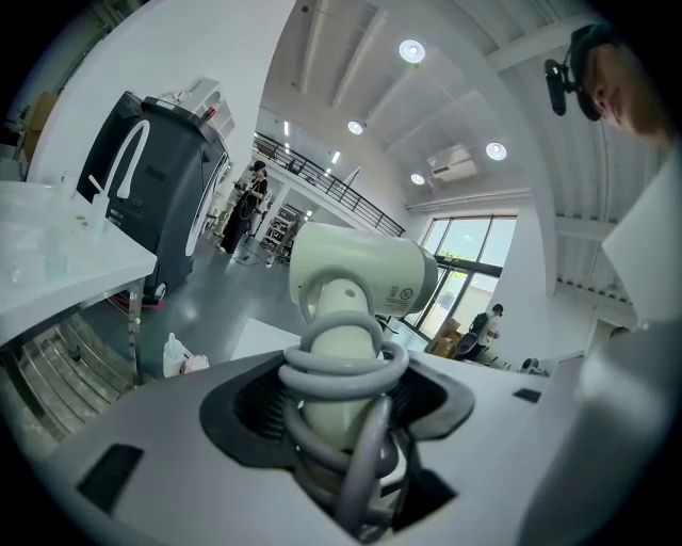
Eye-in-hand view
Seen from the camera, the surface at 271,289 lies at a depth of 197 centimeters.
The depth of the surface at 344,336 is 9 centimeters.
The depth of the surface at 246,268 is 211 centimeters.
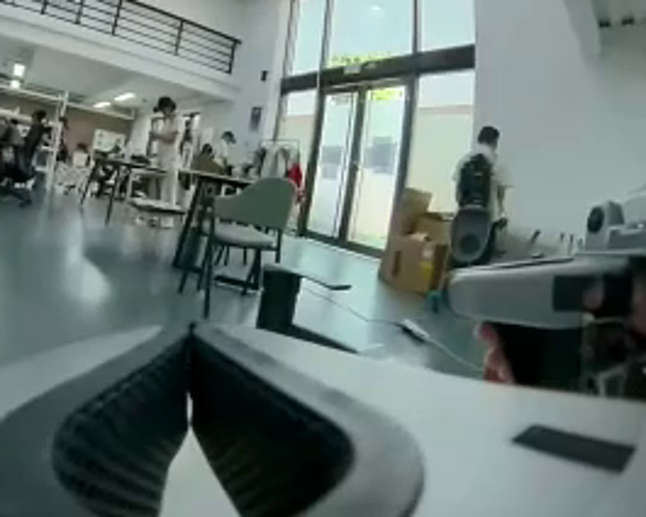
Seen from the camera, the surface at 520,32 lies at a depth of 322 centimeters.
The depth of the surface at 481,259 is 307 centimeters.
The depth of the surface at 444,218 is 376 centimeters.
